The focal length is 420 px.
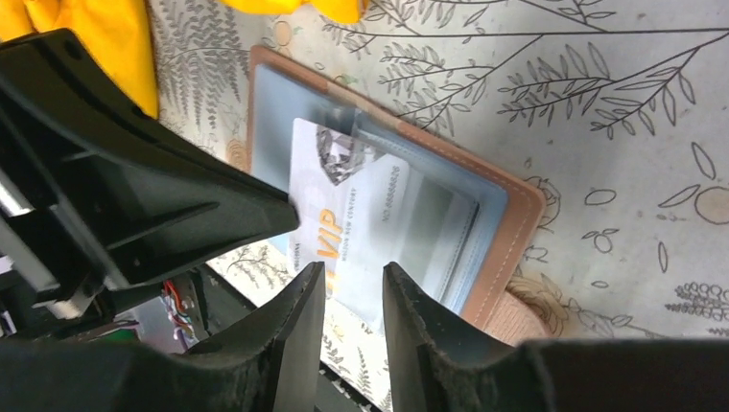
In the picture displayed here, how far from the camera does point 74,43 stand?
0.539ft

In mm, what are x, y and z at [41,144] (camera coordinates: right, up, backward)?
(-114, 22, -143)

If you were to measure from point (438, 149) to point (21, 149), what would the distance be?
0.146 metres

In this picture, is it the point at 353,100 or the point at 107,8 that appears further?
the point at 107,8

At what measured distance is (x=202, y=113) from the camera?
0.278 m

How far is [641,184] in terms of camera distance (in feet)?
0.358

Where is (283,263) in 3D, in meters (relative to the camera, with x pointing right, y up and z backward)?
(-0.052, -0.037, -0.264)

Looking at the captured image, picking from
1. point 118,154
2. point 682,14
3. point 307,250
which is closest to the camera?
point 682,14

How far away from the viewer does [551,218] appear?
130 mm

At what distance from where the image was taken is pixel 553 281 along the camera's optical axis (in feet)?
0.443

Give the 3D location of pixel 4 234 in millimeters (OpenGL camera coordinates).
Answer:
(-130, -10, -145)

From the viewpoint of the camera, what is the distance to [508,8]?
0.119 metres

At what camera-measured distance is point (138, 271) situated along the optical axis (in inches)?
7.04

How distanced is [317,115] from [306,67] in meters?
0.023

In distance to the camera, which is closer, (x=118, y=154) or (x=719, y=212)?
(x=719, y=212)

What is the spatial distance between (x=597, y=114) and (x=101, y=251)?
181 mm

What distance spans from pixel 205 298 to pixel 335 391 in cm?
19.0

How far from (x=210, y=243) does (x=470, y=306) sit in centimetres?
11.7

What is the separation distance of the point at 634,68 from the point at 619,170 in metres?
0.026

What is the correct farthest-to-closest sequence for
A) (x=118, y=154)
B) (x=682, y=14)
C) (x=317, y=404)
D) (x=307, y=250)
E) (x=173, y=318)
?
(x=173, y=318)
(x=317, y=404)
(x=307, y=250)
(x=118, y=154)
(x=682, y=14)

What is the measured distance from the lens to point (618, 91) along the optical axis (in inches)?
4.20

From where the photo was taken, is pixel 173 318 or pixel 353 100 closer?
pixel 353 100

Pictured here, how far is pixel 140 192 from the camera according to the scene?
6.62 inches
